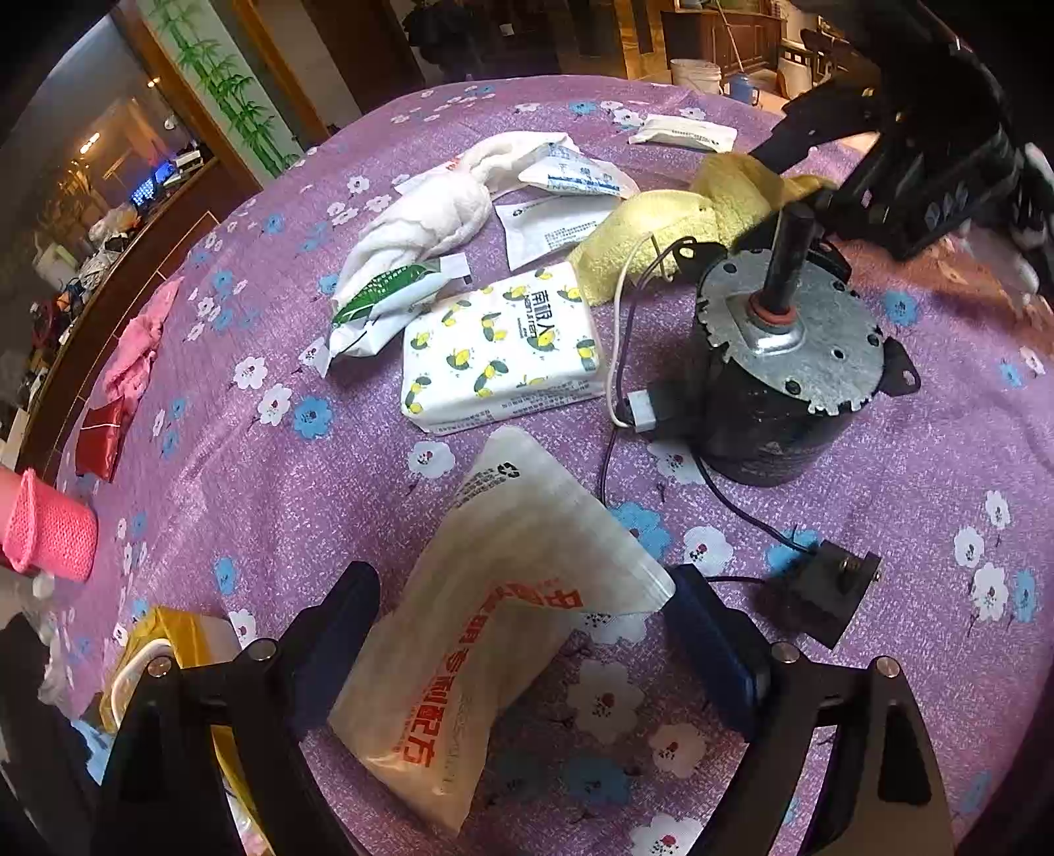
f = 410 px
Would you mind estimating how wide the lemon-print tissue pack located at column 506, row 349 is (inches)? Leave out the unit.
3
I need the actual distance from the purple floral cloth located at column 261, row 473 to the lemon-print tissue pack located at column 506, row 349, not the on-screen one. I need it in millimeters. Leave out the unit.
130
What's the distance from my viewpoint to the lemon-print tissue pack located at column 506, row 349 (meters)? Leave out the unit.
0.14
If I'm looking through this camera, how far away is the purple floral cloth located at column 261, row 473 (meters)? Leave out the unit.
0.16
